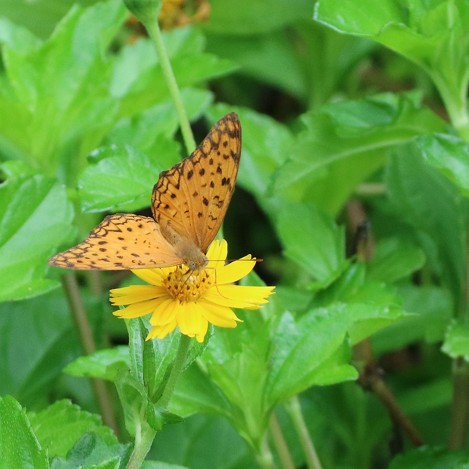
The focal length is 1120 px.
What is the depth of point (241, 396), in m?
0.198
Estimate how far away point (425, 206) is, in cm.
24.7
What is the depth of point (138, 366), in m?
0.176
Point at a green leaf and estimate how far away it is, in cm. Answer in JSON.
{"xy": [349, 147], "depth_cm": 22.9}
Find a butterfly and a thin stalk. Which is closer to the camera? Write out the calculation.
Butterfly: pixel (172, 212), depth ≈ 19.6 cm
Thin stalk: pixel (88, 347), depth ≈ 24.4 cm
Compare the depths: 19.6 < 24.4
Answer: butterfly
